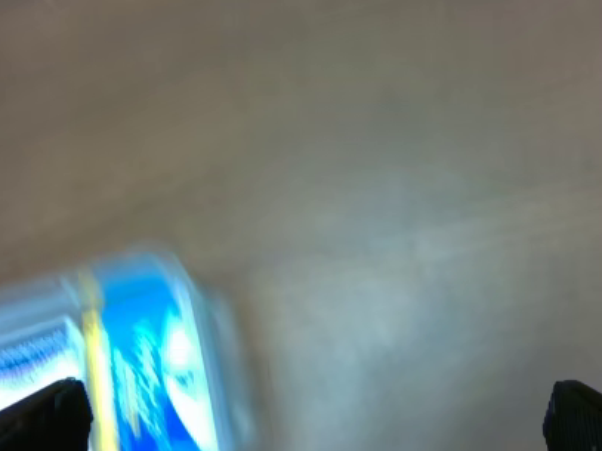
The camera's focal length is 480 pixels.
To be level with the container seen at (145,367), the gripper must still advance 0.17 meters.
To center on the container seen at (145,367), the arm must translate left.
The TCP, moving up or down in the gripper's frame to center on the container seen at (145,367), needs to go 0.14 meters down.
